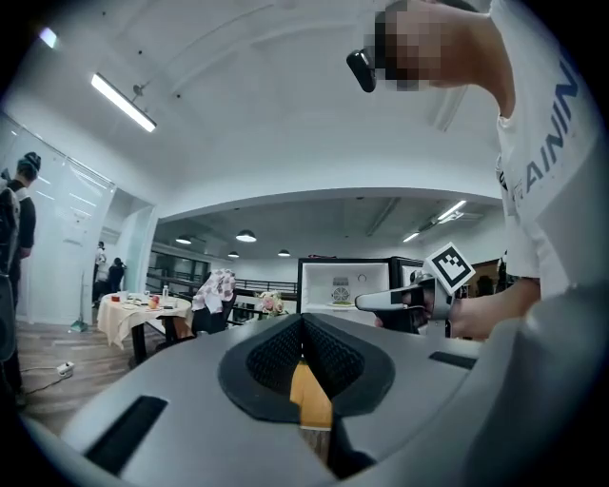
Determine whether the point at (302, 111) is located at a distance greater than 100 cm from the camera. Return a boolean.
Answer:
True
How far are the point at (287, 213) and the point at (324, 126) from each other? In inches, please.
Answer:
91.7 in
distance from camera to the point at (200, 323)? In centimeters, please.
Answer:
114.0 cm
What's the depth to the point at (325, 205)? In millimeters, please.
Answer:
3476 mm
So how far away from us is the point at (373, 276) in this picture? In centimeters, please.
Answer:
69.9 cm
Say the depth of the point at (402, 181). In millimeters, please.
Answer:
1457 mm
